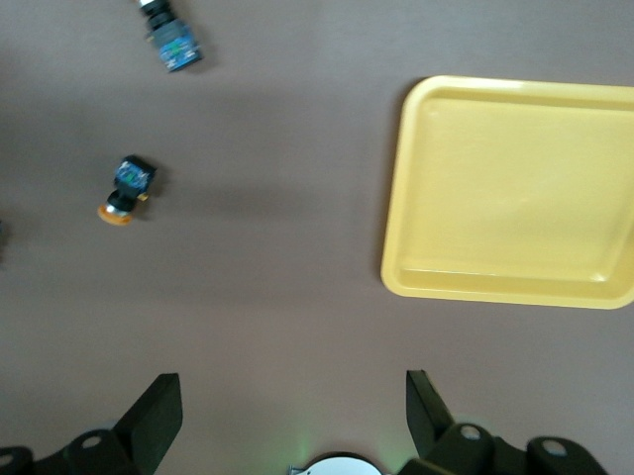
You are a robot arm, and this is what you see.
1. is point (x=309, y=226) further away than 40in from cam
no
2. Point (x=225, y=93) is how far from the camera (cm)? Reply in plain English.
Point (x=225, y=93) sits 42cm from the camera.
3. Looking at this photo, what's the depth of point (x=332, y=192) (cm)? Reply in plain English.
The estimated depth of point (x=332, y=192) from the camera is 47cm.
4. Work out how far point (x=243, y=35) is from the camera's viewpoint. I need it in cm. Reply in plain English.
The z-distance from the camera to point (x=243, y=35) is 40cm.
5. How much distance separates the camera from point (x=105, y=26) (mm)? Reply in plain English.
Point (x=105, y=26) appears at a camera distance of 401mm.
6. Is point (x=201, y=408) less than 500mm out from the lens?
no
